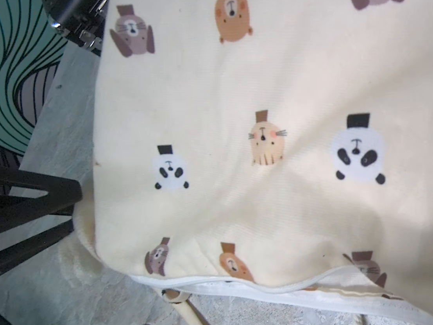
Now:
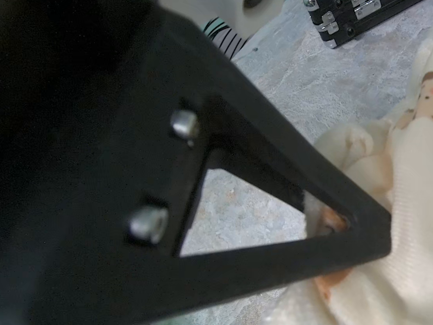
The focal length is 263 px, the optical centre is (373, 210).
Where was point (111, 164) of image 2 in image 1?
moved
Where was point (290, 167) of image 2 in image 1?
moved
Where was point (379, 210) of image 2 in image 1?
moved
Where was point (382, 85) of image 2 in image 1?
hidden
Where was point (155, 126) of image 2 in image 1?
moved
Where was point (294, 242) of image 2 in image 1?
moved
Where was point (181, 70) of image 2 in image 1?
moved
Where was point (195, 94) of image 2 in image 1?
moved
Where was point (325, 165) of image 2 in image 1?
moved
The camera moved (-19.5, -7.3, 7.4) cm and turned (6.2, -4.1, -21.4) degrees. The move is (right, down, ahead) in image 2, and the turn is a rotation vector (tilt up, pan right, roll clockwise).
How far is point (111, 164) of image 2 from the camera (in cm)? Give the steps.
Same point in image 1: it moved, so can't triangulate
Depth by eye ≈ 4.3 cm
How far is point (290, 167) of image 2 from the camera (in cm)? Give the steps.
Same point in image 1: it moved, so can't triangulate
Depth by eye ≈ 7.7 cm
